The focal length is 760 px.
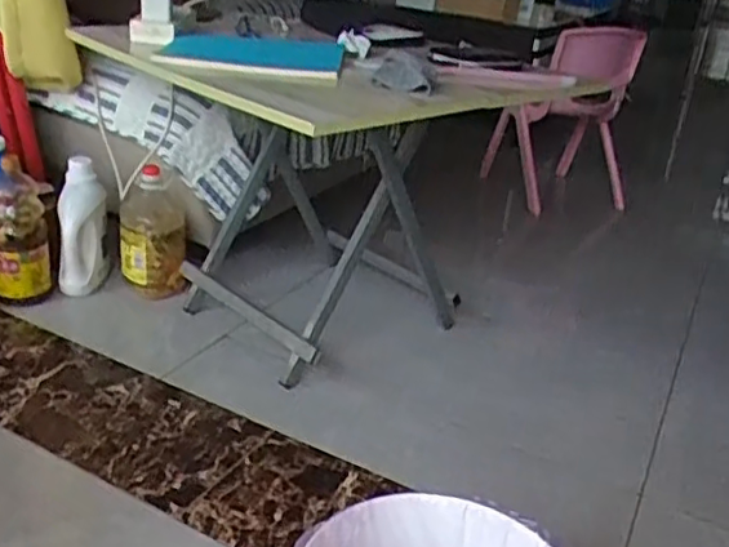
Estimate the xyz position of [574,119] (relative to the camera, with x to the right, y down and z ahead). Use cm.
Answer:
(57.7, -42.3, 210.8)

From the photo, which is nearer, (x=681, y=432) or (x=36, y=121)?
(x=681, y=432)

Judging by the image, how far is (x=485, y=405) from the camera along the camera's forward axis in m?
1.354

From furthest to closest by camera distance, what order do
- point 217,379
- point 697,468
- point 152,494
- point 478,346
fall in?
1. point 478,346
2. point 217,379
3. point 697,468
4. point 152,494

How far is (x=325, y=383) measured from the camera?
131.5cm

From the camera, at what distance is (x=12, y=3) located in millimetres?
1379

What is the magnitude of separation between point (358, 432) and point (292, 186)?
59.0 cm

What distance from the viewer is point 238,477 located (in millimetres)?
1106

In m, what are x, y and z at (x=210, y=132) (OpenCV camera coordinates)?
(-0.305, -0.281, 1.510)

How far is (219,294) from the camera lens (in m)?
1.453

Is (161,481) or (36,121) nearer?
(161,481)

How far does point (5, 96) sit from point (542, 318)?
3.985 feet

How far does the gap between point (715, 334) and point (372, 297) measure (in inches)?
26.46

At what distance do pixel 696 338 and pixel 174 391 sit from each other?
3.137 ft

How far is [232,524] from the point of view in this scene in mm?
1035

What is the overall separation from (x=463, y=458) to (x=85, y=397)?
2.056 feet

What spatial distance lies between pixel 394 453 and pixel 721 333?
69.9 centimetres

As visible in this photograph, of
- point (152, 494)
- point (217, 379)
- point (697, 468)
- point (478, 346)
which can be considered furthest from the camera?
point (478, 346)

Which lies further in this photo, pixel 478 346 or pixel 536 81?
pixel 478 346

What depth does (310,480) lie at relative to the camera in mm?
1137

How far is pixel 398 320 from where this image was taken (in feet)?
5.121

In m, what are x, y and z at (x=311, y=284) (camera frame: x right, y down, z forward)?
(-0.118, 0.025, 1.702)

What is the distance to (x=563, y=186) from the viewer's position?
263.5 cm
